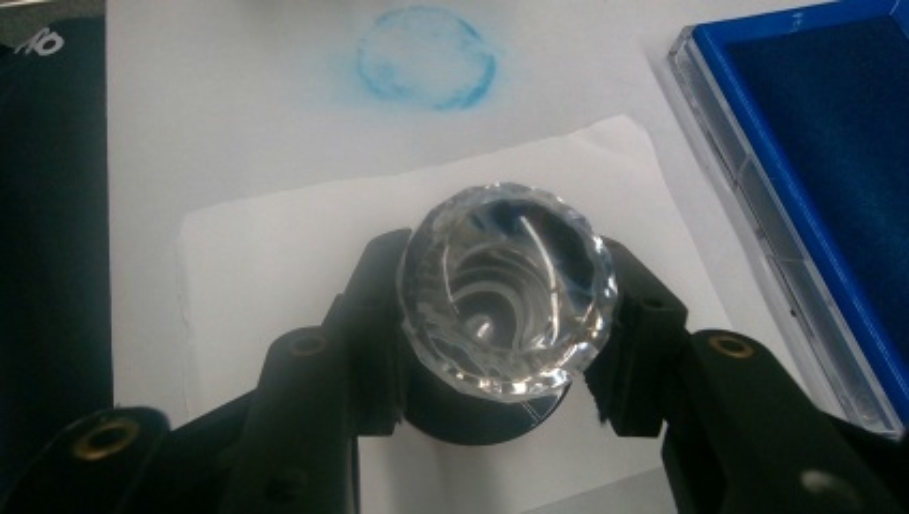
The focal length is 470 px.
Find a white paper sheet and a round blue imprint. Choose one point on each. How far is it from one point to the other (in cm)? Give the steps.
White paper sheet: at (269, 247), depth ≈ 13.7 cm
Round blue imprint: at (425, 56), depth ≈ 16.3 cm
Gap in the image plane ≈ 8.1 cm
Depth gap = 16.3 − 13.7 = 2.6 cm
Total distance = √(gap in the image plane² + depth gap²) = √(8.1² + 2.6²) = 8.5 cm
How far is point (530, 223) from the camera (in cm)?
9.2
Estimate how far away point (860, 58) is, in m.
0.154
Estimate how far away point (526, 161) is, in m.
0.151
